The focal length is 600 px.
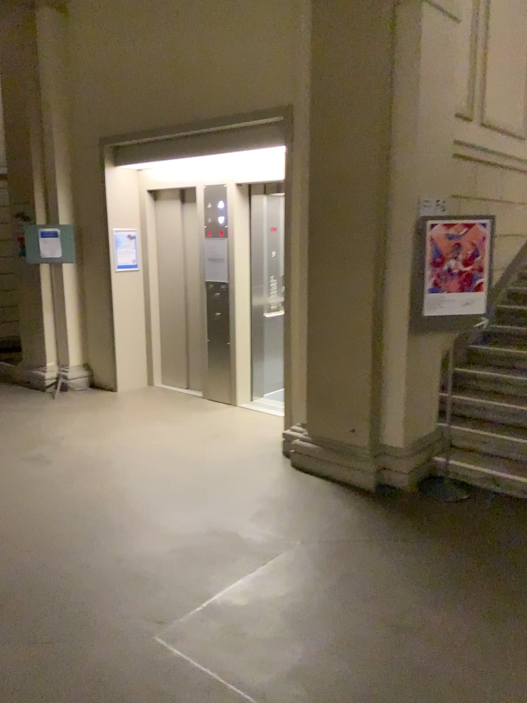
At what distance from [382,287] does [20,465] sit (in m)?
2.92

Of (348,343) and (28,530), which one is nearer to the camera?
(28,530)

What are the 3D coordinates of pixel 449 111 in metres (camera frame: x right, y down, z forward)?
(1.29, -1.66, 4.11)

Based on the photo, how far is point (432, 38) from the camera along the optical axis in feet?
12.3

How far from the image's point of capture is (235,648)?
252cm

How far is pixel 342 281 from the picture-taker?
159 inches

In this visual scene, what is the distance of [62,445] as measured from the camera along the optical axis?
4862 millimetres

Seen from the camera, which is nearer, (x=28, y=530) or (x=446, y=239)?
(x=28, y=530)

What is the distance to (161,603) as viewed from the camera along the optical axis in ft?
9.23

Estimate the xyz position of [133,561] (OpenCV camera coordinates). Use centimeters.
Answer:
(-68, 110, 317)

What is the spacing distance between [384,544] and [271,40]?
3756 mm

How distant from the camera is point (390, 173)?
3.77m

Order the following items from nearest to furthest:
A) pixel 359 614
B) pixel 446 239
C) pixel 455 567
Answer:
pixel 359 614, pixel 455 567, pixel 446 239

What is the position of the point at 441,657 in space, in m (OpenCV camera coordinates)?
(0.72, 1.24, 2.45)

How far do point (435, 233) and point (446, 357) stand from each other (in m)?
1.14

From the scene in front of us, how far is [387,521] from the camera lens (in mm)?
3602

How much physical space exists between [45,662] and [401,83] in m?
3.60

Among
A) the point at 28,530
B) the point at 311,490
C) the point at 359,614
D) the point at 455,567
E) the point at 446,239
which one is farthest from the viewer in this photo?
the point at 311,490

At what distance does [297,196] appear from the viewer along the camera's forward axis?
4.31m

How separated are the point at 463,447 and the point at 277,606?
2.19 meters

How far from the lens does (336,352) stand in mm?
4167

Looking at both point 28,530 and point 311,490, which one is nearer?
point 28,530

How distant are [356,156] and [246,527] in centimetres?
241
